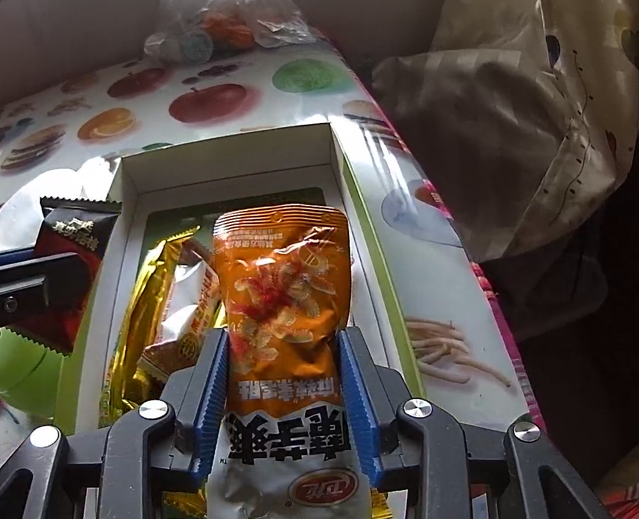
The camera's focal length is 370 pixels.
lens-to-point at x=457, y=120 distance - 18.9 in
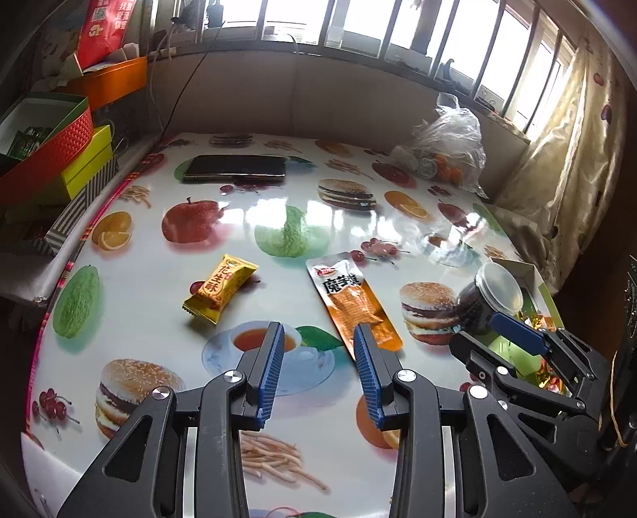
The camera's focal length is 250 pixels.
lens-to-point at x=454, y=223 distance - 15.0 in
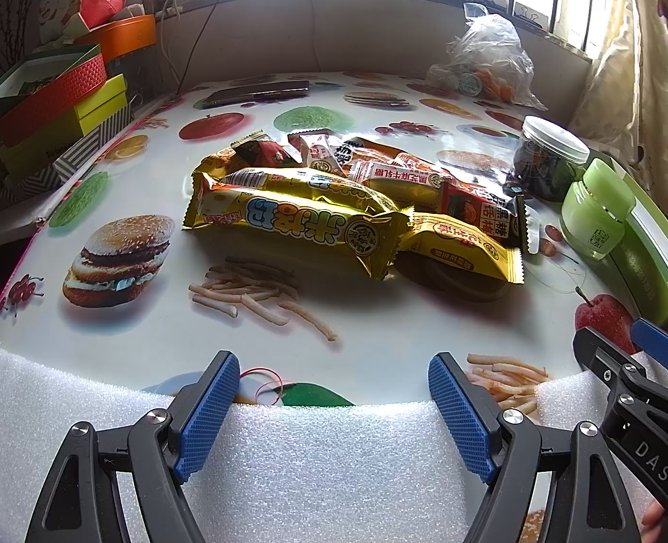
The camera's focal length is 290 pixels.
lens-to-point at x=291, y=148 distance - 9.7 in
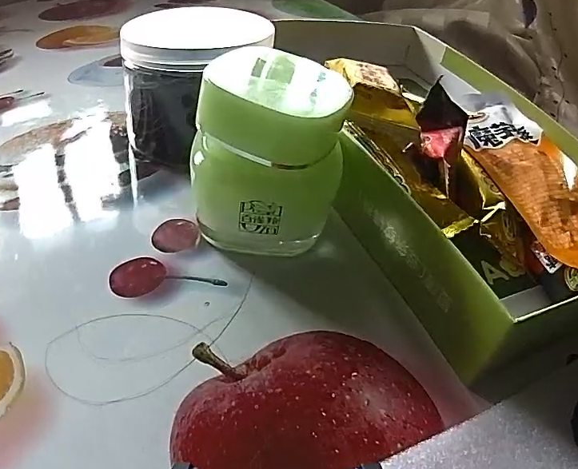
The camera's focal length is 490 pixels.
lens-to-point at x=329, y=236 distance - 7.8 in
